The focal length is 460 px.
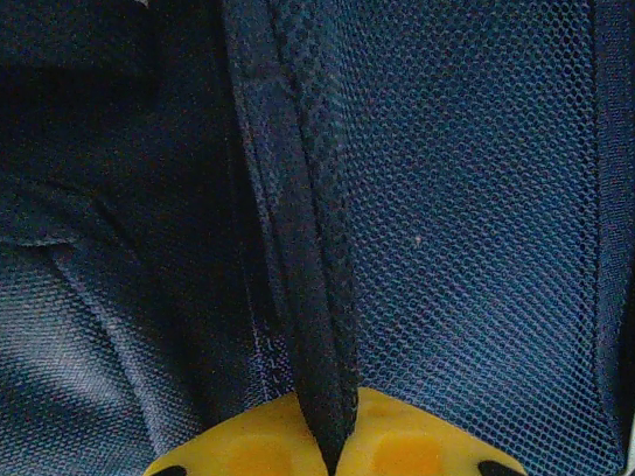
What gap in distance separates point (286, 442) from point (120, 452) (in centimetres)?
4.6

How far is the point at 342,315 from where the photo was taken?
0.069 metres

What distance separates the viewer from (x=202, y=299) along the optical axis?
9.8cm

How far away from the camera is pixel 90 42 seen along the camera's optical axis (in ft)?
0.299

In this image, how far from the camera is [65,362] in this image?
9.2 cm

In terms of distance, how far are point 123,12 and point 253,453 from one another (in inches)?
3.48

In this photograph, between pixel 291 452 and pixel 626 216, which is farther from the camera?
pixel 626 216

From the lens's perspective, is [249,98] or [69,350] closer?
[249,98]

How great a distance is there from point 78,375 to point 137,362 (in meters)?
0.012

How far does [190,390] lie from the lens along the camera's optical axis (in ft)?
0.318

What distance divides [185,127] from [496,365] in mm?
88

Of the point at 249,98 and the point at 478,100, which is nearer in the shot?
the point at 249,98

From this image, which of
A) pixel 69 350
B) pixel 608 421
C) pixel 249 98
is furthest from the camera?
pixel 608 421

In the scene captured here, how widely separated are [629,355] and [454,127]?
0.076 m

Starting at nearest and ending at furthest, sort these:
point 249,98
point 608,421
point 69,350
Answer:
point 249,98
point 69,350
point 608,421

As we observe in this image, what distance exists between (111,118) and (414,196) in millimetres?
68

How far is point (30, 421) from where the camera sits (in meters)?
0.092

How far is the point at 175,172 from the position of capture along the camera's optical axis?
0.097 m

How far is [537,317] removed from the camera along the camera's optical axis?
107 millimetres

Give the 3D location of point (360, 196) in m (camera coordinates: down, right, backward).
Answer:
(-0.009, 0.009, -0.099)

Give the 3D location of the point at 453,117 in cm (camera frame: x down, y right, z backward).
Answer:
(-2.7, 3.0, -10.0)

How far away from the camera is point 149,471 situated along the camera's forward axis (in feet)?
0.209

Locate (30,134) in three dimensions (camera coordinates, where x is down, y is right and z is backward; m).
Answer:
(-0.021, -0.059, -0.094)
